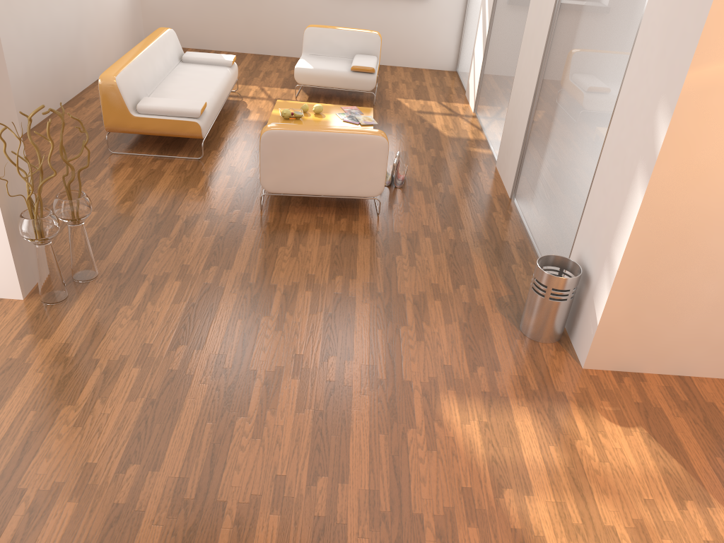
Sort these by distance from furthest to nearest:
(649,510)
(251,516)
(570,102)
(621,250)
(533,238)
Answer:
(533,238)
(570,102)
(621,250)
(649,510)
(251,516)

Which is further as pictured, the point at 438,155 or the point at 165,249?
the point at 438,155

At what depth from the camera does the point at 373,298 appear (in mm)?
3859

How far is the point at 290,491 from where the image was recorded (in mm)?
2611

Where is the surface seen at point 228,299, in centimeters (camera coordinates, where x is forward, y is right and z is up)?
(372, -80, -17)

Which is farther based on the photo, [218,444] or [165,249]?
[165,249]

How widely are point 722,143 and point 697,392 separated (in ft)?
4.50

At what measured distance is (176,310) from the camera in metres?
3.59

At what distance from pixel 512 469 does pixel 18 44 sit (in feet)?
17.3

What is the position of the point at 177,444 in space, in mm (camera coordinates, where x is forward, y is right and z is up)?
(2773, -815, -765)

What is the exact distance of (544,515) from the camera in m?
2.61

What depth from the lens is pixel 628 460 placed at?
2.91 metres

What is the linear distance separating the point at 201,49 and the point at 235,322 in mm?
6215

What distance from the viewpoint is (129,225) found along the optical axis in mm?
4367

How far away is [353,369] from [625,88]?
2001mm

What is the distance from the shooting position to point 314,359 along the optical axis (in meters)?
3.33

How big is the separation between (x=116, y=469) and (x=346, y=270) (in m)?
1.93

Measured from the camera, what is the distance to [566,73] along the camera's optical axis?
13.6ft

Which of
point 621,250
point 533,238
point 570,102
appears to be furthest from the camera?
point 533,238

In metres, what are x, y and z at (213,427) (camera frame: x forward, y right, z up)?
(2.87, -0.68, -0.71)

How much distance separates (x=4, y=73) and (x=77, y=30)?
12.4 ft

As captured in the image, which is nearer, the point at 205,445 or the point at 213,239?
the point at 205,445

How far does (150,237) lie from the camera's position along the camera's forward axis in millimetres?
4254
